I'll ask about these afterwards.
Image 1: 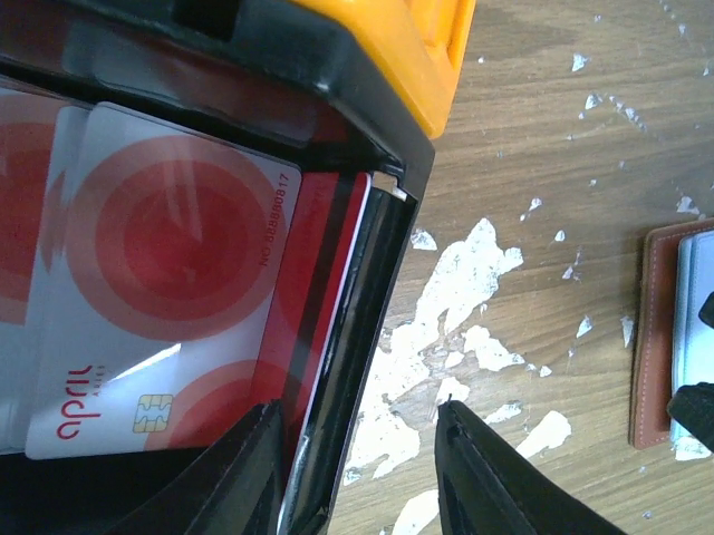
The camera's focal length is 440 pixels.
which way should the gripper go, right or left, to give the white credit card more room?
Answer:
right
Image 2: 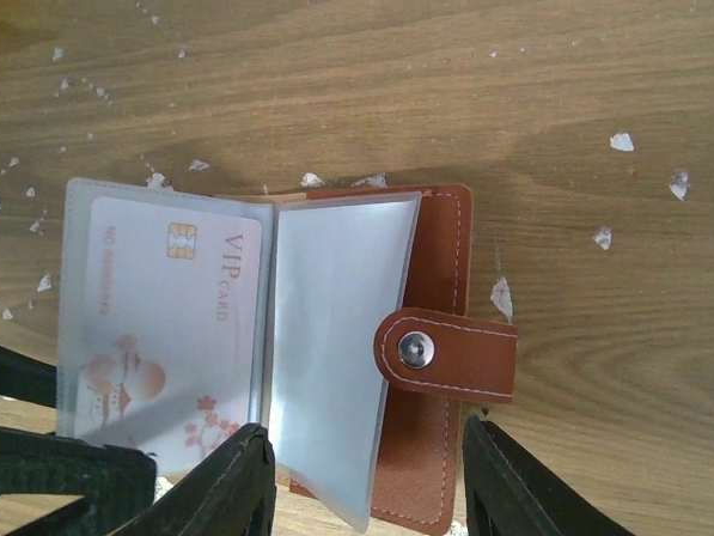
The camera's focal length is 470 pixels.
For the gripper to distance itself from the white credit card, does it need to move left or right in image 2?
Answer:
right
